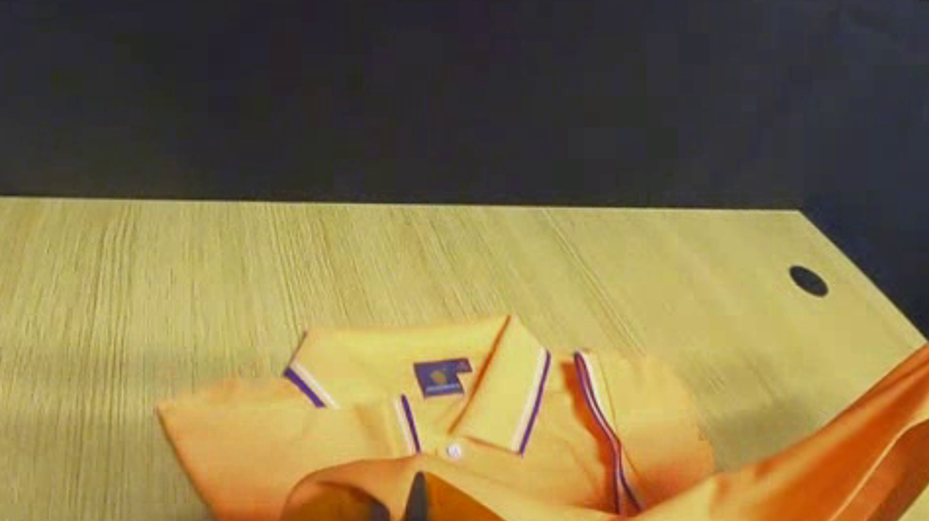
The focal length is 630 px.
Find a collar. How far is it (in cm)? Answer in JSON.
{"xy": [347, 369], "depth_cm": 39.3}
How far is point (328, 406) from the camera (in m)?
0.36
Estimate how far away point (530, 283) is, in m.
0.52
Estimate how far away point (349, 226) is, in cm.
54.2
